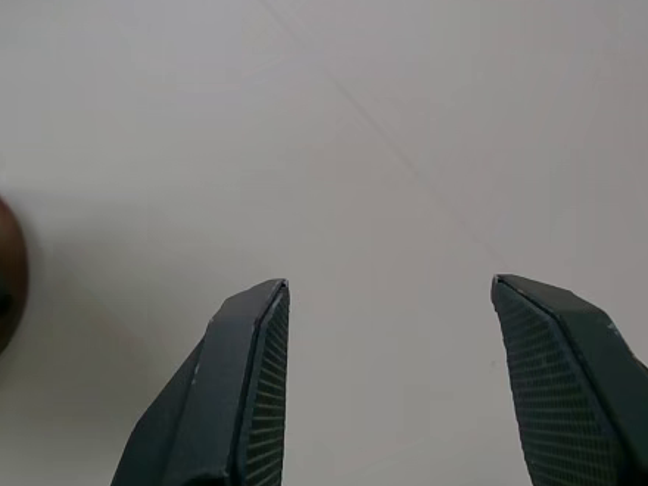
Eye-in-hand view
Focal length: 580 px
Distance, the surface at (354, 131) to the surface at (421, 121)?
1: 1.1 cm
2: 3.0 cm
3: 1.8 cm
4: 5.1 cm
4
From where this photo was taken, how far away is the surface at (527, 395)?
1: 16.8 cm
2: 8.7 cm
2
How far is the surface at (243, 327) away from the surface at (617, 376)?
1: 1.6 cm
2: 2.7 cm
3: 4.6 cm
3
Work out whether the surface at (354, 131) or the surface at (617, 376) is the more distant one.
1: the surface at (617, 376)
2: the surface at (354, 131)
2
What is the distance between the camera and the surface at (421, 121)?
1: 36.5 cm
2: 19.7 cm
1
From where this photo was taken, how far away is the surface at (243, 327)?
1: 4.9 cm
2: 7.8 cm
2
